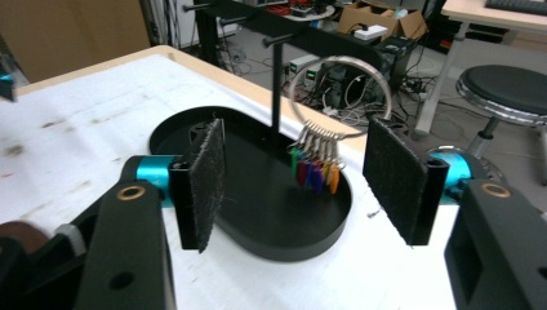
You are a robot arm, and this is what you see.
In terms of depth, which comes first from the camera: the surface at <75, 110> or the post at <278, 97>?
the post at <278, 97>
